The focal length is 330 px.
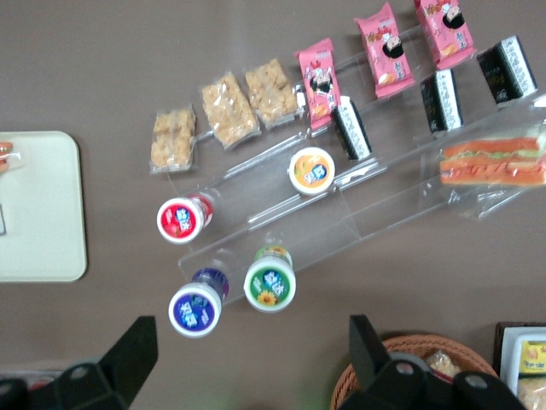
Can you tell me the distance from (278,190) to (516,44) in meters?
0.376

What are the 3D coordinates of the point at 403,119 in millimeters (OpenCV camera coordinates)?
(212, -144, 546)

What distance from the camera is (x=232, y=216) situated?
1.881 feet

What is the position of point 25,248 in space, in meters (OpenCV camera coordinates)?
(-0.459, 0.078, 0.593)

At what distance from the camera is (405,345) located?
20.91 inches

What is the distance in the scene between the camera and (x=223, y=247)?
1.873ft

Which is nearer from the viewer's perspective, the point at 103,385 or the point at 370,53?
the point at 103,385

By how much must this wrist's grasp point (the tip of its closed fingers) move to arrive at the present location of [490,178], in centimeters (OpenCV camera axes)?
(23.9, -8.2, 19.4)

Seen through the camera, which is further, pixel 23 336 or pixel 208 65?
pixel 23 336

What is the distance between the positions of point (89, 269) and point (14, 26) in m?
0.436

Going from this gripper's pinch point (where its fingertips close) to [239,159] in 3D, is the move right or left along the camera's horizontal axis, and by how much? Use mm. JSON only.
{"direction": "left", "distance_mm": 54}

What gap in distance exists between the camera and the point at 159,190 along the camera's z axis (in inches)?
22.68

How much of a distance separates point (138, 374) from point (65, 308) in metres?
0.609

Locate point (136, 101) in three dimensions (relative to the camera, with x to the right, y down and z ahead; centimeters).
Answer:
(-24.1, -17.9, 56.1)

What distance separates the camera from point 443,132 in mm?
429

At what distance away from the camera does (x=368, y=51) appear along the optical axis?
1.580ft

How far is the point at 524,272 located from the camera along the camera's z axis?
56.7cm

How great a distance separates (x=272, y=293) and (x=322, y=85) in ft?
1.018

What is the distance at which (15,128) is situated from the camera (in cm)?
57.4

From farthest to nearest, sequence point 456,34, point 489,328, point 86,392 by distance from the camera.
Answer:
point 489,328 > point 456,34 > point 86,392

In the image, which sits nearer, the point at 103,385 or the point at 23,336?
the point at 103,385

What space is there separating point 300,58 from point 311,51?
0.063ft

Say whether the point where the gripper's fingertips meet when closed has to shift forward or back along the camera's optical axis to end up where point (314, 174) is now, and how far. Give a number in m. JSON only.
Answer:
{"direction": "forward", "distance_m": 0.240}

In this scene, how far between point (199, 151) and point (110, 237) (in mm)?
224

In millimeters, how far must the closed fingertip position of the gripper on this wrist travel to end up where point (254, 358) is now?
502

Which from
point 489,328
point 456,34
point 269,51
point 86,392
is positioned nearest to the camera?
point 86,392

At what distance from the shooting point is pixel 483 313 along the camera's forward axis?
0.578 metres
